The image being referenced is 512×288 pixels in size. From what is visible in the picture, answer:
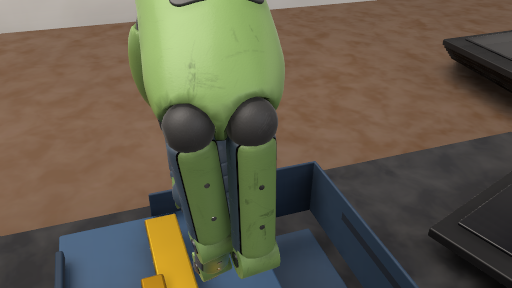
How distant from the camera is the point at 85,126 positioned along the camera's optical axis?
686 mm

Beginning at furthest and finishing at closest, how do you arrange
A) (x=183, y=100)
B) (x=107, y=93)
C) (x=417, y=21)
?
1. (x=417, y=21)
2. (x=107, y=93)
3. (x=183, y=100)

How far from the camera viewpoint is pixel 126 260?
0.360 meters

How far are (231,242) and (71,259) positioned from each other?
0.231 m

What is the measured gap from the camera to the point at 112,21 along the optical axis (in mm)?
1248

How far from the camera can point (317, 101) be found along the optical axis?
76.6 centimetres

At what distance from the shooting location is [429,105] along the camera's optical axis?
2.491 feet

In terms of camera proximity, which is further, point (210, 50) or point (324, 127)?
point (324, 127)

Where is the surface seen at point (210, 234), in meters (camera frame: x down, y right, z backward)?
(0.034, -0.017, -0.171)

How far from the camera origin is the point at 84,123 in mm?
693

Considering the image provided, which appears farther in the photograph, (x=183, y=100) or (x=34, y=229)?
(x=34, y=229)

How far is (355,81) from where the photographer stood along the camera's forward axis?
32.94 inches

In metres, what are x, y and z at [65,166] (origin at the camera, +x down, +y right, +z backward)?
(0.029, -0.250, -0.597)

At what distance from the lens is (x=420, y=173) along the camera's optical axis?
57.8 cm

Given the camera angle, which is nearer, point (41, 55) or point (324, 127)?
point (324, 127)

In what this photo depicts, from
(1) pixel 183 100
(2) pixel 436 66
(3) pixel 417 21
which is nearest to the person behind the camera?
(1) pixel 183 100

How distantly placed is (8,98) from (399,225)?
0.648 m

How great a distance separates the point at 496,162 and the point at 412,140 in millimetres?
113

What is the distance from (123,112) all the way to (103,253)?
394 millimetres

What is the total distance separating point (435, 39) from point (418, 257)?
722 mm

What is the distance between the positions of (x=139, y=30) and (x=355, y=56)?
2.719 ft

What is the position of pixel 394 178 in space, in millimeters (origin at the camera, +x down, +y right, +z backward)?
(43, 172, -568)

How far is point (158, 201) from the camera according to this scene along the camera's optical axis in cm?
39.8
